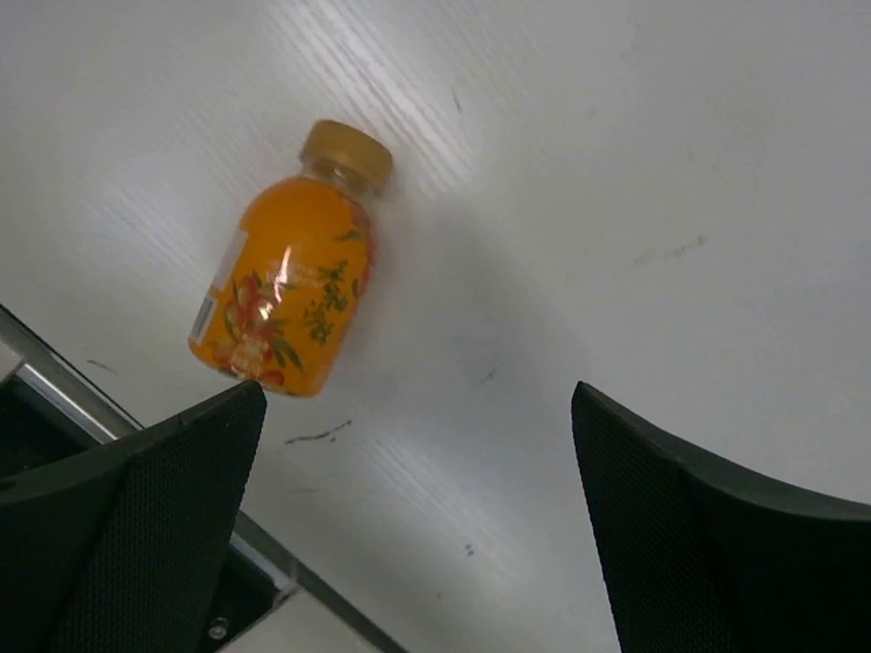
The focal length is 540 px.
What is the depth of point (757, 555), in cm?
6.1
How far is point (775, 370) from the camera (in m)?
0.317
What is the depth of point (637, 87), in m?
0.264
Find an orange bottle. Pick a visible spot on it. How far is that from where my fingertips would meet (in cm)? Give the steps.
Where the fingertips would meet: pixel (413, 391), depth ≈ 14.9 cm
Orange bottle: pixel (293, 286), depth ≈ 21.1 cm
Ahead = object depth - fingertip depth = 21.1 - 14.9 = 6.2 cm
Right of the fingertips ≈ -5.0 cm
Down from the fingertips ≈ -3.4 cm
Straight-line distance = √(ahead² + right² + down²) = √(6.2² + (-5.0)² + (-3.4)²) = 8.7 cm
